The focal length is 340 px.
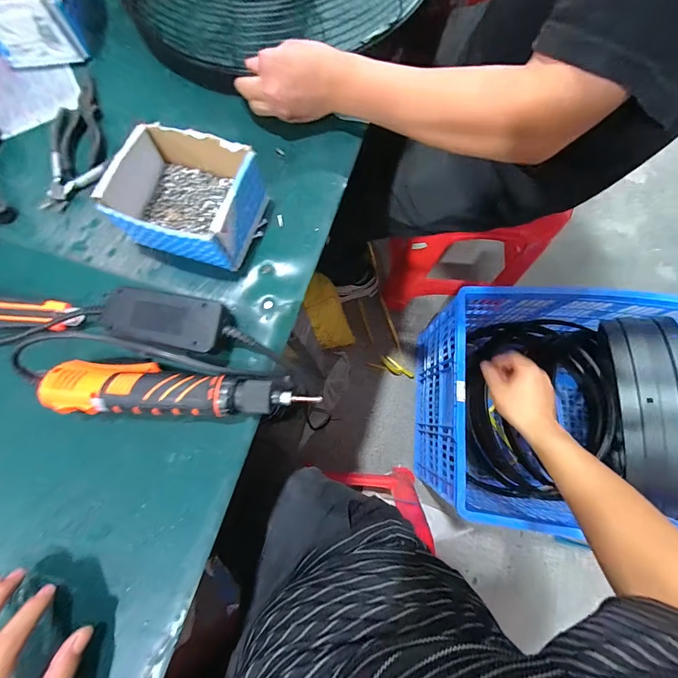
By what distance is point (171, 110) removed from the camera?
439mm

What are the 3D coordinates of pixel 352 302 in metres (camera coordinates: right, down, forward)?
(0.045, -0.117, 1.098)

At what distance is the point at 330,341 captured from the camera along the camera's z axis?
99.5 centimetres

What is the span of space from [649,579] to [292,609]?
336 millimetres

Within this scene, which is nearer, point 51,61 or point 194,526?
point 194,526

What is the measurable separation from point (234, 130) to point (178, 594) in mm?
505

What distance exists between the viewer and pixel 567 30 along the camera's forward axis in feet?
0.895

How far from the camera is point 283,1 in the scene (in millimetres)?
466

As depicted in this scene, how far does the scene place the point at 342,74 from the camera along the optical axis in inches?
14.16

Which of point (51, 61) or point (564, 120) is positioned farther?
point (51, 61)

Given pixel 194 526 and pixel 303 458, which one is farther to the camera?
pixel 303 458

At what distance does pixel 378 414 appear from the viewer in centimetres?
105.7

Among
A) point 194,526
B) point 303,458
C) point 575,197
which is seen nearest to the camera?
point 194,526

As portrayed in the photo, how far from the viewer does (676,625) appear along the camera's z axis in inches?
9.09

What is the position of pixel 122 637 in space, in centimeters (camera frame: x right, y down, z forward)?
(-20.0, 27.4, 31.3)

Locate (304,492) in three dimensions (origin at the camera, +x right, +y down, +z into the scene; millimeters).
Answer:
(-47, 212, 470)

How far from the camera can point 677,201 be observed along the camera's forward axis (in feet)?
3.750

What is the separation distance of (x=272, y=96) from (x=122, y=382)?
13.54 inches

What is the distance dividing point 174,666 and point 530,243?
109.5 centimetres

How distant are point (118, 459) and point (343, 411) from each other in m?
0.766

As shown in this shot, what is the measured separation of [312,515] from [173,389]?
262 millimetres

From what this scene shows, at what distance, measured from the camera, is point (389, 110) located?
370 millimetres

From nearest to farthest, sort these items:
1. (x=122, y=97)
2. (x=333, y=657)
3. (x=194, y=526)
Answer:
(x=333, y=657) < (x=194, y=526) < (x=122, y=97)
